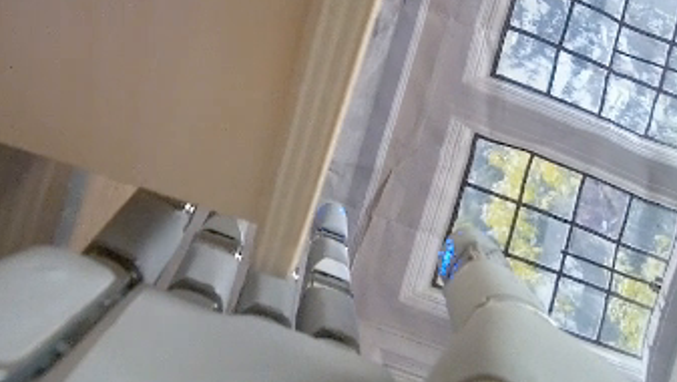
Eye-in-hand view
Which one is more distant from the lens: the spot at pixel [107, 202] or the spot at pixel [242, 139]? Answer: The spot at pixel [107, 202].
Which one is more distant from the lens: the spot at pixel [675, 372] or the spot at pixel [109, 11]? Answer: The spot at pixel [675, 372].
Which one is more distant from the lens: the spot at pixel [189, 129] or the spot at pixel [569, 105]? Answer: The spot at pixel [569, 105].
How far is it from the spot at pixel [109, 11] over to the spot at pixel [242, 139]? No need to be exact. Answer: 0.03 metres.
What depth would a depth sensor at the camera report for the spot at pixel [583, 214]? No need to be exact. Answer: 0.53 metres.
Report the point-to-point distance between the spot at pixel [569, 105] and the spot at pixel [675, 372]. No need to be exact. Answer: 0.31 metres.
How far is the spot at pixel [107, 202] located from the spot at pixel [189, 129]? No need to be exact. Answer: 0.22 metres.
